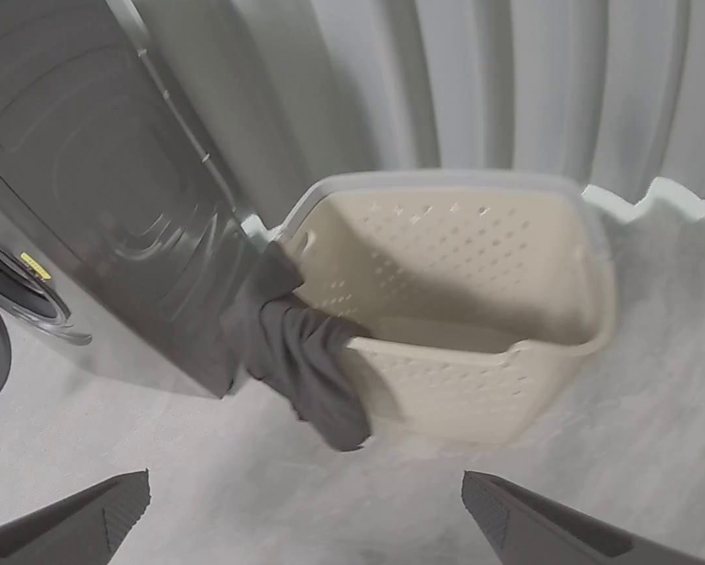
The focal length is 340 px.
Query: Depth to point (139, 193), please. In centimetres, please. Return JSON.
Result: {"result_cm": 49.7}
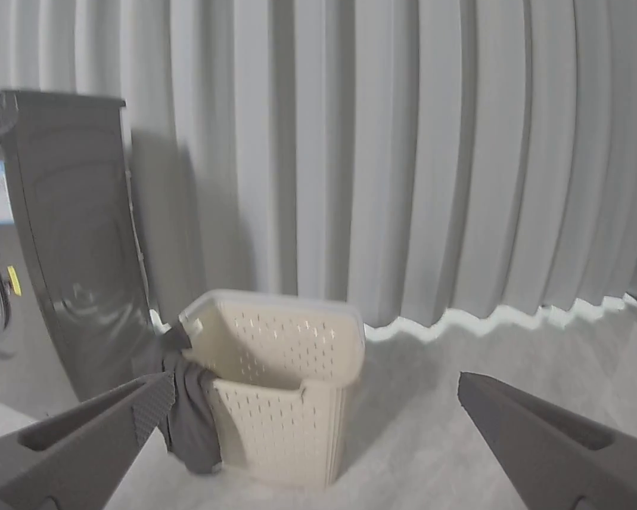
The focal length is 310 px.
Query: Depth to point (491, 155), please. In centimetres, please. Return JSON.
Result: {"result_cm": 92.7}
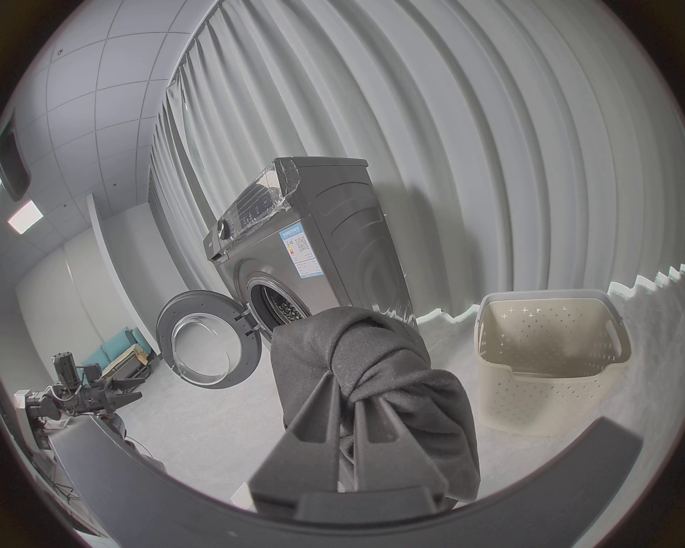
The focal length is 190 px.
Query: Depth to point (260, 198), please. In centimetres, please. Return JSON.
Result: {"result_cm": 34.6}
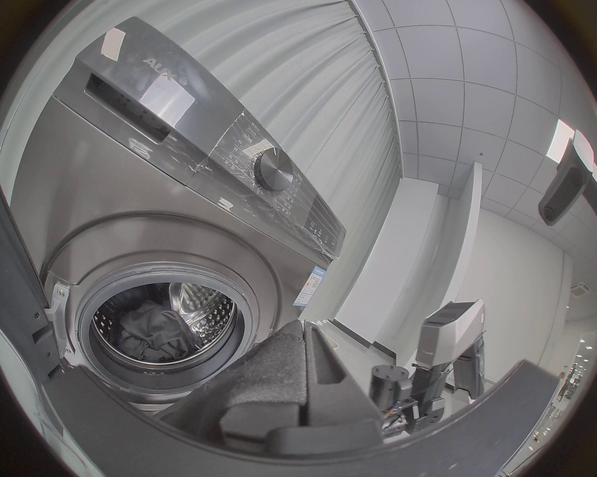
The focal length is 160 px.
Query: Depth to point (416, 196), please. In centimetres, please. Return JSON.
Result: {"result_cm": 247.0}
